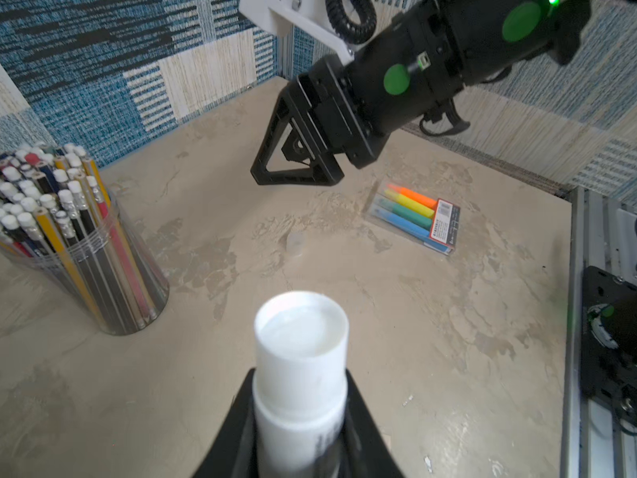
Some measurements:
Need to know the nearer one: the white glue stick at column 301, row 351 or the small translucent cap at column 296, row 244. white glue stick
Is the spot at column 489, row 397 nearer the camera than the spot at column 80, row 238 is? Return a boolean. False
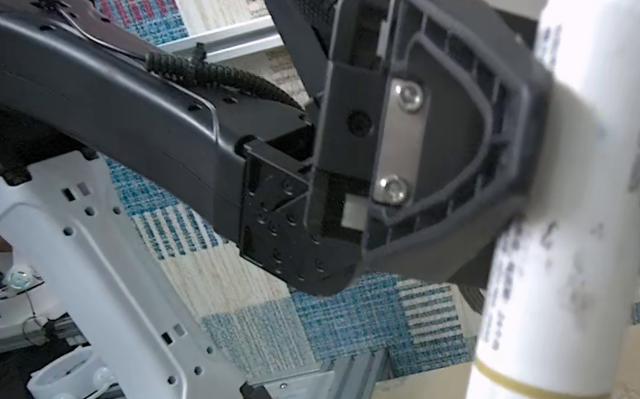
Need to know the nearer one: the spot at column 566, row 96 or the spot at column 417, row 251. spot at column 566, row 96
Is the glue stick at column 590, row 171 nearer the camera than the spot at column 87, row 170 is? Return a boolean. True
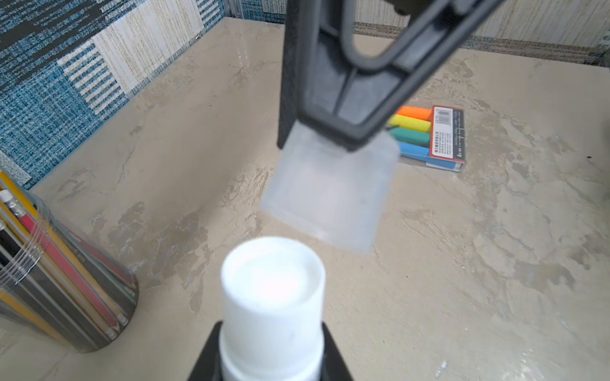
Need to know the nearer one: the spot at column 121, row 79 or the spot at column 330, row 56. spot at column 330, row 56
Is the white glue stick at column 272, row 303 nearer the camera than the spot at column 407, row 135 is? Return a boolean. True
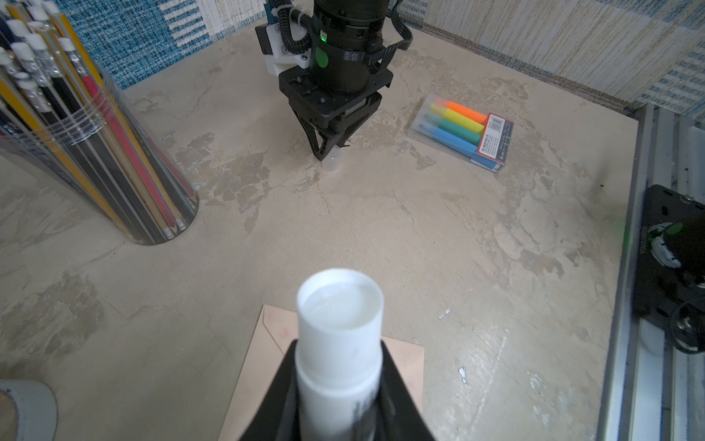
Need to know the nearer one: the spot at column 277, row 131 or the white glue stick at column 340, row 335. white glue stick at column 340, row 335
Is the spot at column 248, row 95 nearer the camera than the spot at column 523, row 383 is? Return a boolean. False
